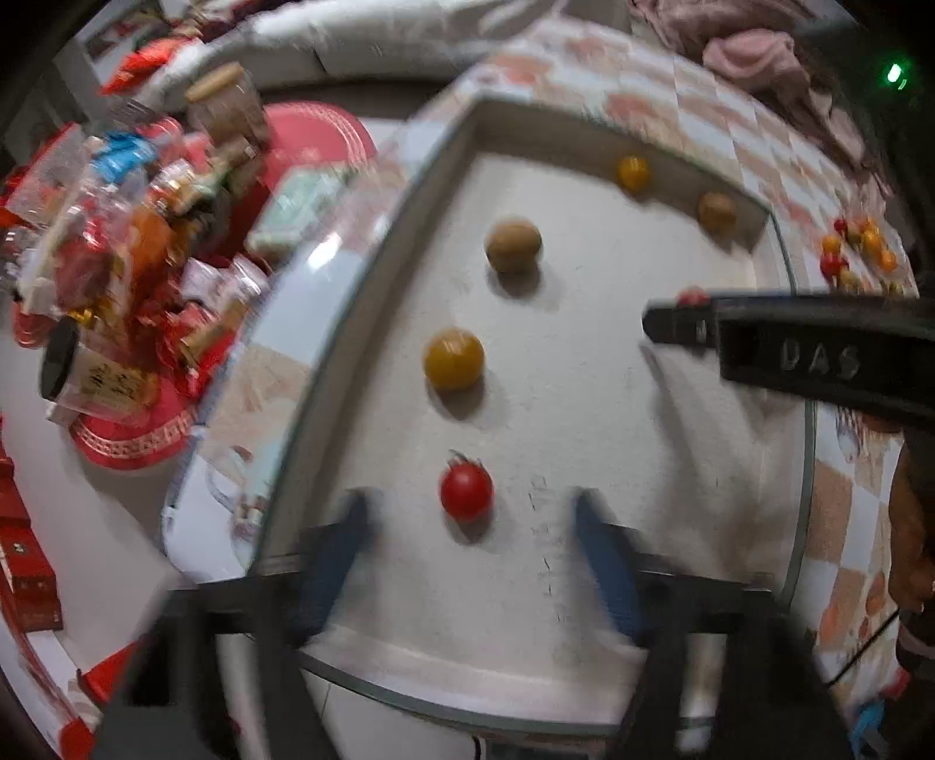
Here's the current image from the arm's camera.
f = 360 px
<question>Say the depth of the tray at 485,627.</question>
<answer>0.118m</answer>
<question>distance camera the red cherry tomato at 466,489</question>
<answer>0.116m</answer>
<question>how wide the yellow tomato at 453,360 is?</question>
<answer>0.022m</answer>
